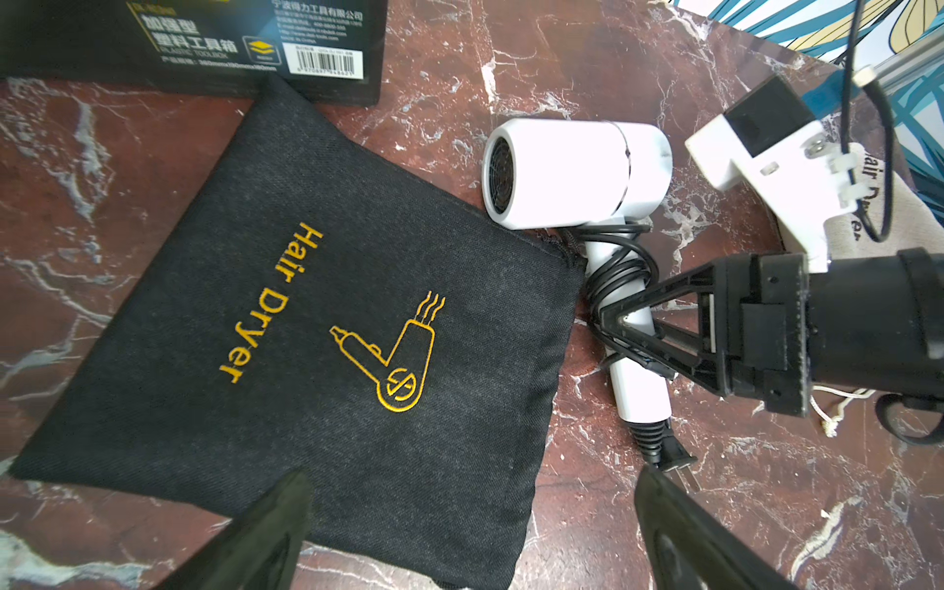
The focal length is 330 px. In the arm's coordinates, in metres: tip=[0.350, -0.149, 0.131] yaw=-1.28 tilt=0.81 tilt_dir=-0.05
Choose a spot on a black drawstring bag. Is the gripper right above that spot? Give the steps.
Black drawstring bag: pixel (306, 316)
Spot straight below the gripper: (410, 437)
Offset right in the image ≈ -0.064 m
Offset up in the image ≈ 0.063 m
Image right, in the arm's axes = (cos(yaw), sin(yaw)) = (cos(-1.28), sin(-1.28)) = (0.287, -0.958)
Image up, in the arm's axes = (-sin(yaw), cos(yaw)) = (0.958, 0.287)
Move = offset right × image right + offset up × image up = -0.064 × (0.287, -0.958) + 0.063 × (0.958, 0.287) = (0.042, 0.079) m
Target = tip + move = (0.350, -0.149) + (0.042, 0.079) = (0.392, -0.070) m
Distance to move = √(0.042² + 0.079²) = 0.089 m
Lined up (within 0.02 m)? 0.089 ≥ 0.02, so no
